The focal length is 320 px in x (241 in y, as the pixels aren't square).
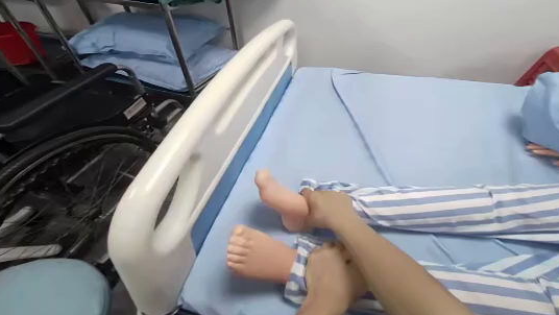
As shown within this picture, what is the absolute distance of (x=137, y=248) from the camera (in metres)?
0.44

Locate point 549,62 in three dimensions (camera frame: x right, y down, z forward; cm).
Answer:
(114.4, -51.7, 118.5)

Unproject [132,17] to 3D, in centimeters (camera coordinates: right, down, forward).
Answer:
(-57.9, -72.7, 123.1)

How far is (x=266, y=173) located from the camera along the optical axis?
0.53m

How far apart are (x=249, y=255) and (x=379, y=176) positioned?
0.37 m

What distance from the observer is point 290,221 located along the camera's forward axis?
2.011 feet

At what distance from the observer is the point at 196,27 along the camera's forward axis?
1.30 m

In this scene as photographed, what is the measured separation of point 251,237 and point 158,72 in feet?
3.65

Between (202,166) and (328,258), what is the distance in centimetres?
25.8

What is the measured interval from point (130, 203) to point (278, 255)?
0.22 m

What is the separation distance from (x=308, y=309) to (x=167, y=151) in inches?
12.18

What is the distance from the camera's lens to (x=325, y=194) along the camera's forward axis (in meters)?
0.56

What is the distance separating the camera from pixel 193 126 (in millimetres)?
482

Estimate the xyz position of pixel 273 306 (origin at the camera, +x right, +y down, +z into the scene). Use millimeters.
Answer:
(-5, 282, 550)

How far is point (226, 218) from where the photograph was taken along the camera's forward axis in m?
0.65

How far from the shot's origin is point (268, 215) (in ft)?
2.22

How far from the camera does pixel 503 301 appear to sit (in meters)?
0.47
